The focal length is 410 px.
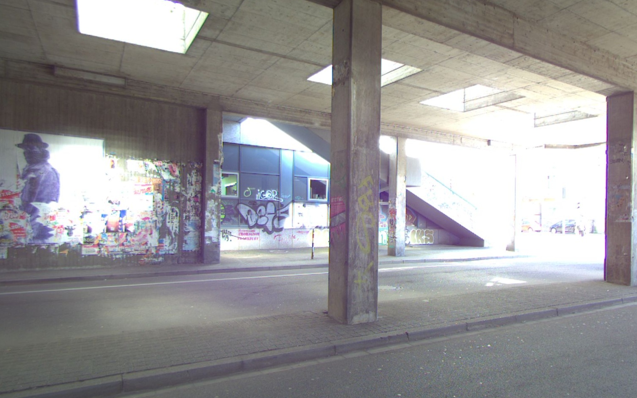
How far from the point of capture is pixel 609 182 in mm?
8810

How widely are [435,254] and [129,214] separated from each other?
409 inches

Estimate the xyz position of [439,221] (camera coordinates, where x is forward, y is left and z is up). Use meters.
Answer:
(21.09, -6.29, -1.14)

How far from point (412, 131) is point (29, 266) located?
12845mm

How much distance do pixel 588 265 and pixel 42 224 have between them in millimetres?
15353

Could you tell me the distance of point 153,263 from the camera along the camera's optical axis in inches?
459

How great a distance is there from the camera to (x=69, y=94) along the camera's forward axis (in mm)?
11188

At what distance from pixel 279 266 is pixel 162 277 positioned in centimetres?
326

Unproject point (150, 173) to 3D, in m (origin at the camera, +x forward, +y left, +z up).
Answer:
(11.99, 4.68, 0.66)

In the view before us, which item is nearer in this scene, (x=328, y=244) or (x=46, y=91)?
(x=328, y=244)

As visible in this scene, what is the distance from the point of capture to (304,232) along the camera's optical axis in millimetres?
18023

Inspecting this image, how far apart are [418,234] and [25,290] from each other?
54.6ft

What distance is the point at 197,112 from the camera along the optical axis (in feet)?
41.5

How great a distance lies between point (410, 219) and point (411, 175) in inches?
171

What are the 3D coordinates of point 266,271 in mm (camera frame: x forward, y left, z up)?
(11006, 1343, -1836)

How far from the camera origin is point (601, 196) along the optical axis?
9086 millimetres

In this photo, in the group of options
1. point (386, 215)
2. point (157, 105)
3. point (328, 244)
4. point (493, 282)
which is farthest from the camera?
point (386, 215)

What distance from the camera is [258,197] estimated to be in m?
17.1

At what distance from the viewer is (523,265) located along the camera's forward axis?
40.0ft

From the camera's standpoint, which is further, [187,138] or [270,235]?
[270,235]

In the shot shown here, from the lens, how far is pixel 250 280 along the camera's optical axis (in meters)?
9.39

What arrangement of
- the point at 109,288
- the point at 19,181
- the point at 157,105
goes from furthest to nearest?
the point at 157,105 → the point at 19,181 → the point at 109,288
